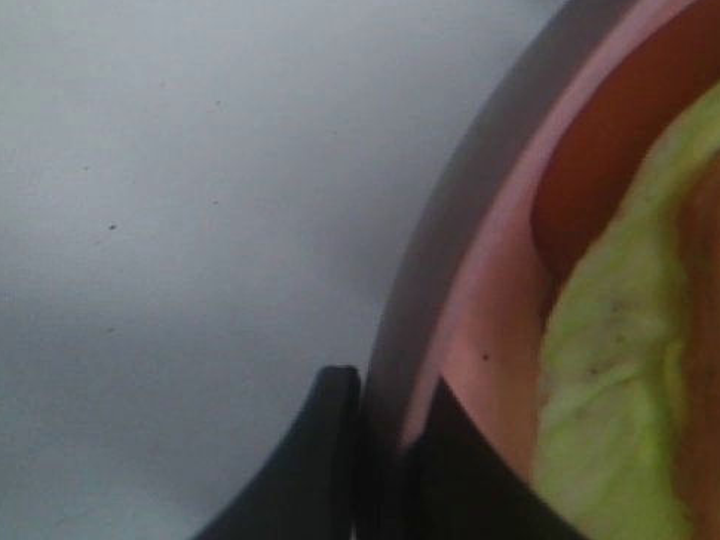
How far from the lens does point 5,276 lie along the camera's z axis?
209 millimetres

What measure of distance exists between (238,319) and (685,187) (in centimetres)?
17.1

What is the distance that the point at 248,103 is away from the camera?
0.224m

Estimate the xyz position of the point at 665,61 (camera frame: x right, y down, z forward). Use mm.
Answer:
(40, -28, 97)

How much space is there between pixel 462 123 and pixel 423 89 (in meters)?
0.021

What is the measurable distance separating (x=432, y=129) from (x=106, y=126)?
0.358 ft

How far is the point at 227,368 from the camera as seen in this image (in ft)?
0.827

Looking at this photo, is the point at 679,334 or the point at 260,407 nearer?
the point at 679,334

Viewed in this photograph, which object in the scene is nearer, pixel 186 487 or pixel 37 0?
pixel 37 0

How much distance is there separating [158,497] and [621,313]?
0.642 feet

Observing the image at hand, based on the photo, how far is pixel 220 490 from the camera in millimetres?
268

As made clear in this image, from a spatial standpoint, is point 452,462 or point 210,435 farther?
point 210,435

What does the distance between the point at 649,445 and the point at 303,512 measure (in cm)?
5.9

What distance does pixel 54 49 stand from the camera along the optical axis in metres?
0.195

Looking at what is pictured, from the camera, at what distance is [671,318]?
10.7 centimetres

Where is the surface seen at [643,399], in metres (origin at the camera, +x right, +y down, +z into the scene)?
(0.042, 0.019, 0.110)

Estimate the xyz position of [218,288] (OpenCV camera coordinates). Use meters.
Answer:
(-0.045, 0.006, 0.240)

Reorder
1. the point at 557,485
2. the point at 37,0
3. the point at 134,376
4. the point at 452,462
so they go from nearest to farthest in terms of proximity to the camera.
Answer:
the point at 452,462, the point at 557,485, the point at 37,0, the point at 134,376

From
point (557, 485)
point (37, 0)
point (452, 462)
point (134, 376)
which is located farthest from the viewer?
point (134, 376)

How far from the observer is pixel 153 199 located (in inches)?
8.69

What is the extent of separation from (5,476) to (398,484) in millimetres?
175

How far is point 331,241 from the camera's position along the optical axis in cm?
25.4

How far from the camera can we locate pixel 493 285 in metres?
0.107
